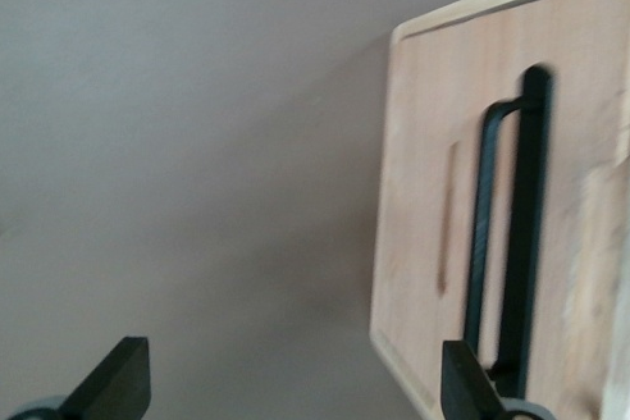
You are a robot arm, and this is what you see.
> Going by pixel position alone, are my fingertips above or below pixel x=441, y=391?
above
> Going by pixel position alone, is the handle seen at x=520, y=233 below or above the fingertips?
above
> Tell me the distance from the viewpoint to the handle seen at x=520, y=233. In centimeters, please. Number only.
24.5
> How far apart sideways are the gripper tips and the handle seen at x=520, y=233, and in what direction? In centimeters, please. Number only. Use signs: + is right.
+10.7
